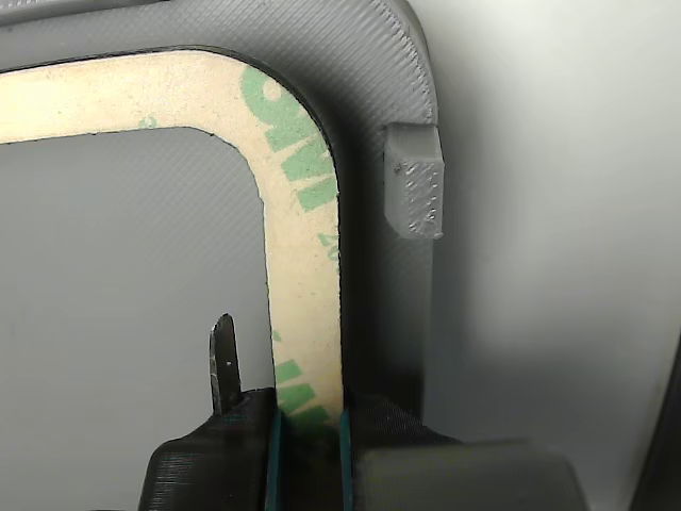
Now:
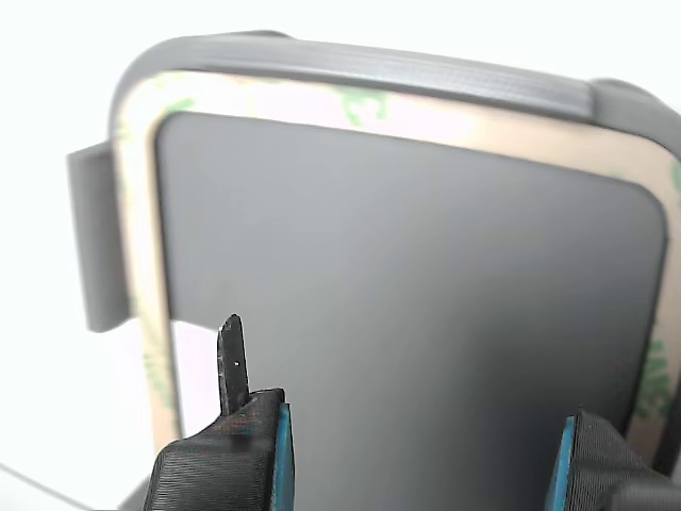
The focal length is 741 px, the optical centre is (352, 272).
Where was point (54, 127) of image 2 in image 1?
out of view
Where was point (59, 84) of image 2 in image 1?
out of view
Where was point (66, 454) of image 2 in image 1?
out of view
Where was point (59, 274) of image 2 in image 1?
out of view
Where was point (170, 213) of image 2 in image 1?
out of view
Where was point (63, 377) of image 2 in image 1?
out of view
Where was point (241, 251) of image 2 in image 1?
out of view
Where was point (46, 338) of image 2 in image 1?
out of view
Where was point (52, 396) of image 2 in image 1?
out of view
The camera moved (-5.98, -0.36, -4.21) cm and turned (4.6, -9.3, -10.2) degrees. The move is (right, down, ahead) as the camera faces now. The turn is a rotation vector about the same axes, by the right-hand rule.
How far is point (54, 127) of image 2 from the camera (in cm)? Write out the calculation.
In image 1: out of view, so can't triangulate
Estimated depth ≈ 26.6 cm
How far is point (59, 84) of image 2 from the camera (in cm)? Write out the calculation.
In image 1: out of view, so can't triangulate
Estimated depth ≈ 25.8 cm
